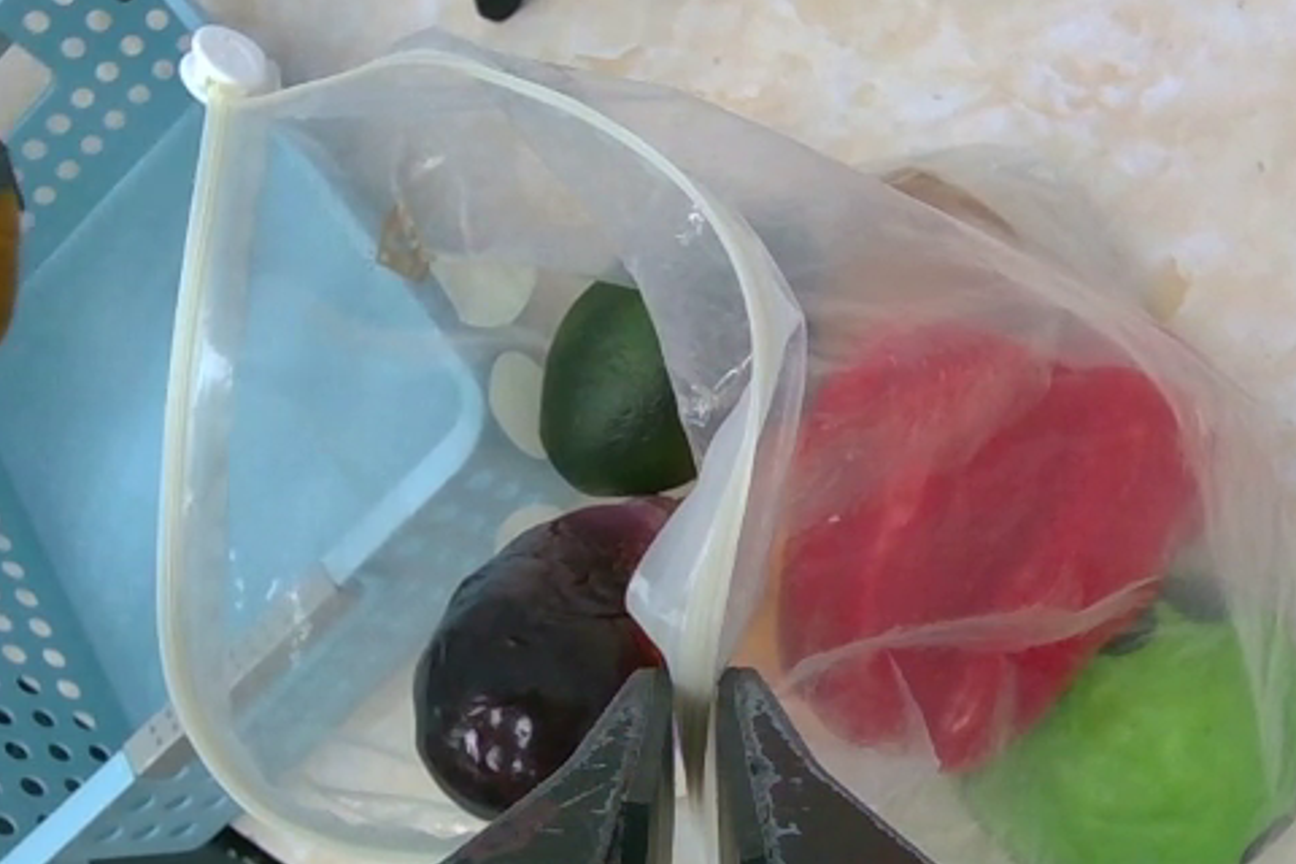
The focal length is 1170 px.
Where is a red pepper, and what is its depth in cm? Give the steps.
Pixel: (992, 484)
Edges: (942, 764), (1023, 345)
Apparent size = √((1023 - 942)² + (764 - 345)²) = 427 px
Physical size ≈ 8.3 cm
Distance from the camera = focal length · physical size / apparent size = 1170 · 8.3 / 427 = 22.7 cm
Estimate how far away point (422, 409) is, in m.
0.306
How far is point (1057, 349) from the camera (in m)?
0.230
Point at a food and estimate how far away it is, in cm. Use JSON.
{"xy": [538, 646], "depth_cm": 18.7}
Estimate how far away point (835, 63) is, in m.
0.392
